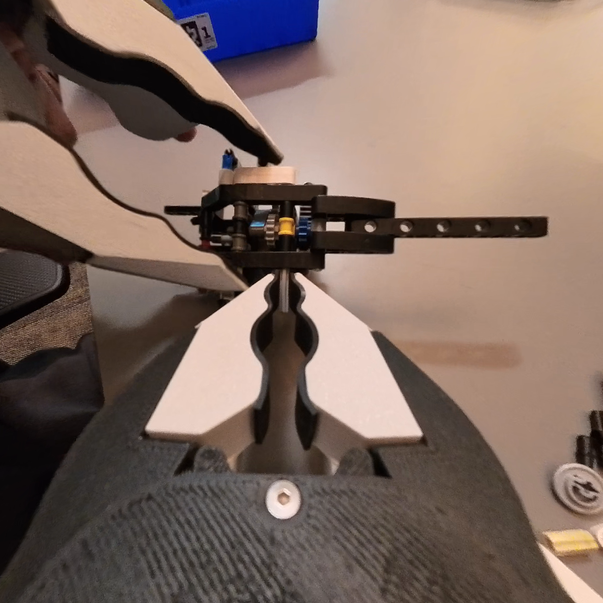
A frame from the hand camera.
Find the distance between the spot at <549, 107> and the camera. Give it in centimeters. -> 24.8cm
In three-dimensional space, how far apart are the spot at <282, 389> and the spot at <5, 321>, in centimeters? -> 27.7cm
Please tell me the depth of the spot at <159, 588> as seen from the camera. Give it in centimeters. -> 4.0cm
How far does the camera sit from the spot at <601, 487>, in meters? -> 0.130m
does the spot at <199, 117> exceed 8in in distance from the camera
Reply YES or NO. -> NO
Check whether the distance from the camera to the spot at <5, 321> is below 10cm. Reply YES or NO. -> NO
